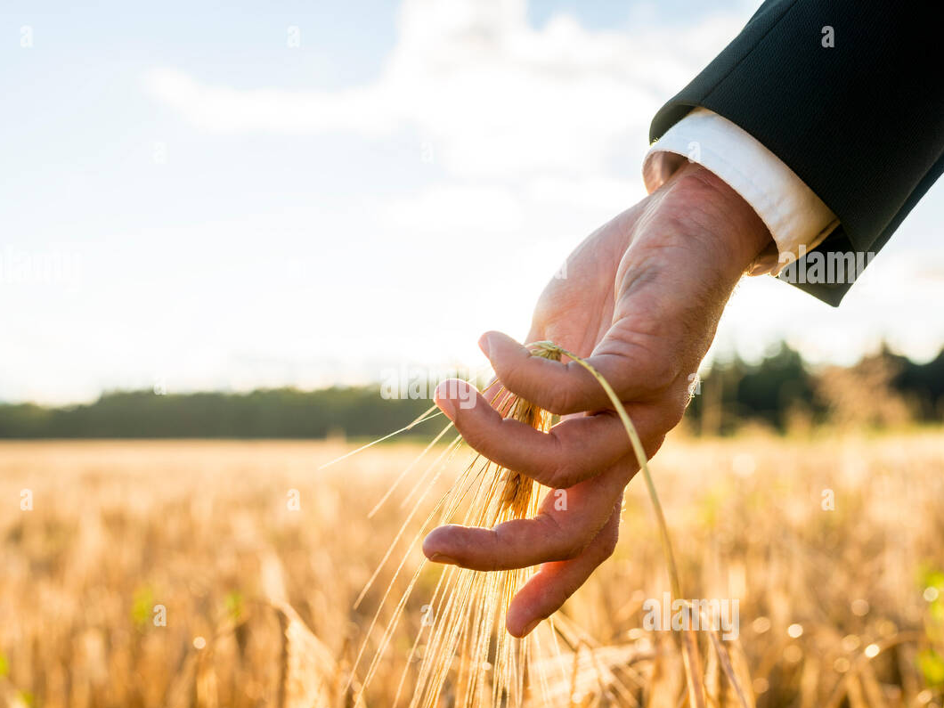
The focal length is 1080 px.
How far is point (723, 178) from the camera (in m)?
0.451
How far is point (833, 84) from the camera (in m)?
0.456
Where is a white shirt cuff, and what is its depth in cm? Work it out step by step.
Pixel: (748, 181)
Opposite edges: (671, 127), (822, 239)
Size in pixels = √((822 − 671)² + (239 − 127)²) = 188 px
True size ≈ 8.0 cm
Distance from the camera = focal length × true size / size in pixels = 1080 × 8.0 / 188 = 46.0 cm
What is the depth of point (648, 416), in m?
0.428
